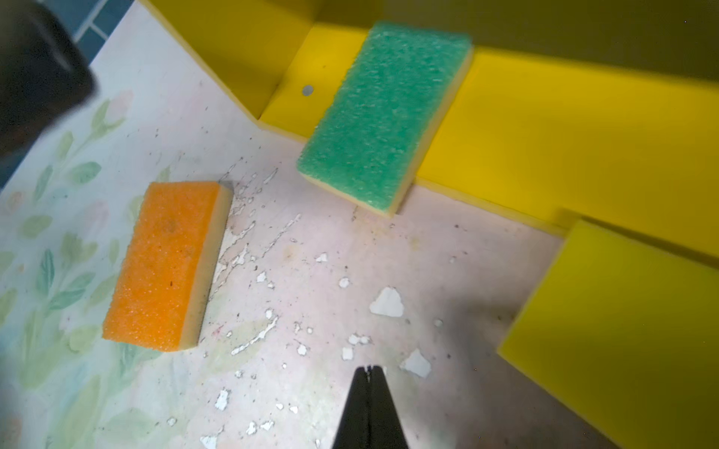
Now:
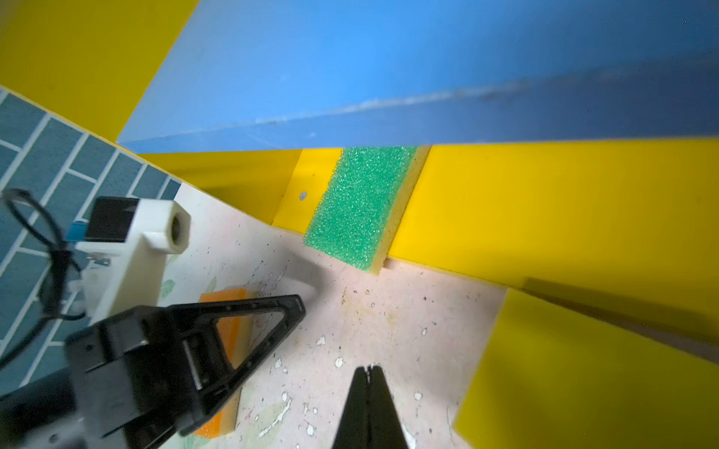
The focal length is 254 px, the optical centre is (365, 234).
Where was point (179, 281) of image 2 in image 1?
[109, 165]
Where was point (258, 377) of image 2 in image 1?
[232, 290]
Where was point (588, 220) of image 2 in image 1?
[655, 169]
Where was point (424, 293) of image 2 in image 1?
[456, 221]
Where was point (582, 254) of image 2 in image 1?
[642, 202]
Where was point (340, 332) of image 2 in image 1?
[348, 250]
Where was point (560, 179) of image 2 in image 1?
[633, 122]
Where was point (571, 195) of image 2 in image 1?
[642, 141]
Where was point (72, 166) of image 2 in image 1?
out of view
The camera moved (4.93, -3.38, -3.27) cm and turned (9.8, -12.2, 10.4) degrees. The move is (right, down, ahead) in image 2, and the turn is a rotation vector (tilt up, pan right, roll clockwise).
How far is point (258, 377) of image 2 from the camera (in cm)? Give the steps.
Same point in image 1: (232, 290)
Lens distortion: small, but non-square pixels can throw off triangulation
Depth ≈ 22.7 cm
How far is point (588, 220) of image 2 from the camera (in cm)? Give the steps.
Same point in image 1: (655, 169)
Lens distortion: small
Corrected for the turn = (655, 169) rotated by (-9.8, 12.2, -10.4) degrees = (777, 130)
Shift in x = 777 - 588 = 189 px
Pixels from centre = 777 - 365 = 412 px
Depth = (focal length · move right - pixels from centre · move ahead) / shift = (254 · 4.93 - 412 · (-3.27)) / 189 = (1252.22 - (-1347.24)) / 189 = 2599.46 / 189 = 13.8 cm
